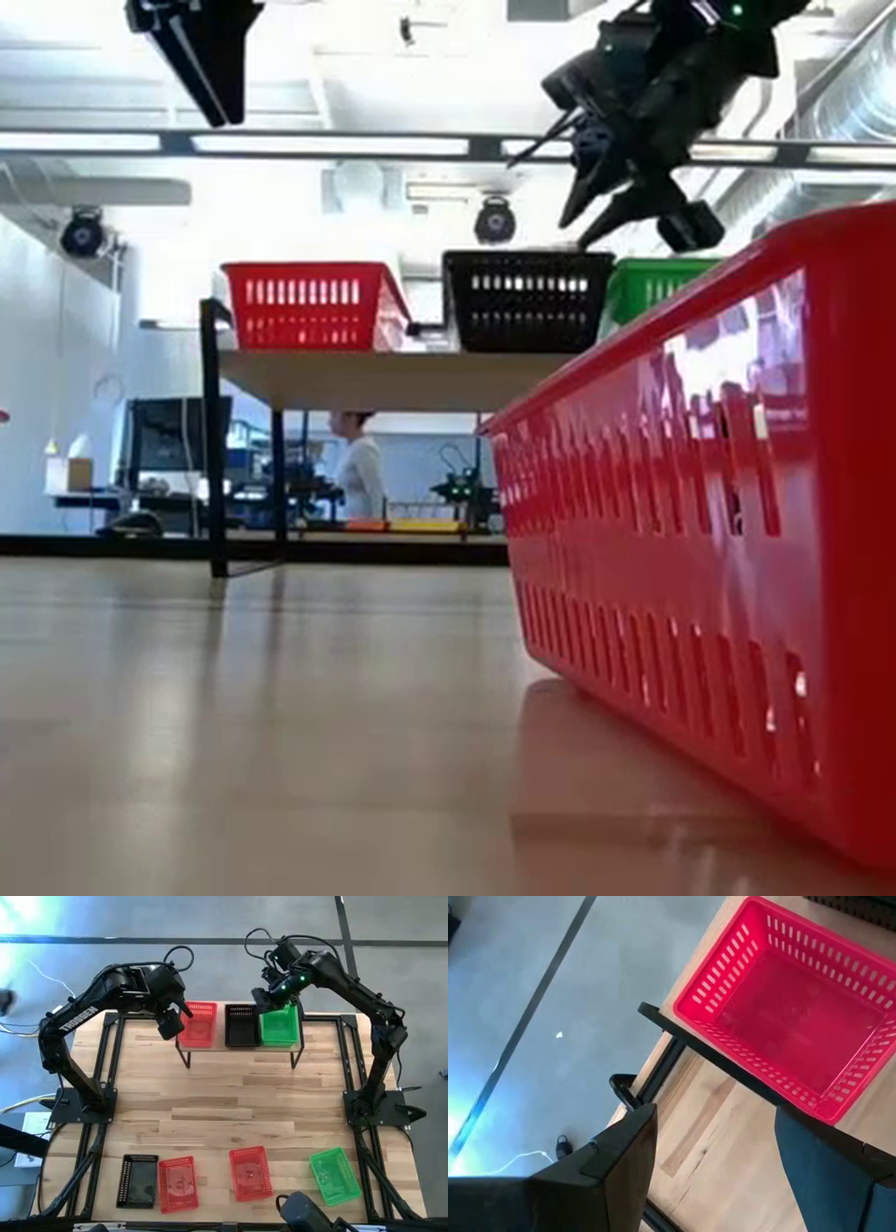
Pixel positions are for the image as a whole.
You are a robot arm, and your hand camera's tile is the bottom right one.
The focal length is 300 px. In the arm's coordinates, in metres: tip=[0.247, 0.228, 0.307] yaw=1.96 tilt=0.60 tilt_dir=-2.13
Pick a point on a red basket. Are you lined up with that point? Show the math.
Red basket: pixel (804, 1007)
Where the gripper would land if it went straight down: (792, 1108)
Offset right in the picture ≈ 0.025 m
Offset up in the picture ≈ 0.091 m
Picture right, in the arm's axes = (cos(yaw), sin(yaw)) = (cos(1.96), sin(1.96)) = (-0.379, 0.925)
Picture up, in the arm's axes = (-sin(yaw), cos(yaw)) = (-0.925, -0.379)
Move = offset right × picture right + offset up × picture up = 0.025 × (-0.379, 0.925) + 0.091 × (-0.925, -0.379) = (-0.094, -0.011) m
Target = tip + move = (0.247, 0.228) + (-0.094, -0.011) = (0.153, 0.217) m
Length of the move = √((-0.094)² + (-0.011)²) = 0.095 m
Lined up (within 0.02 m)? 0.095 ≥ 0.02, so no
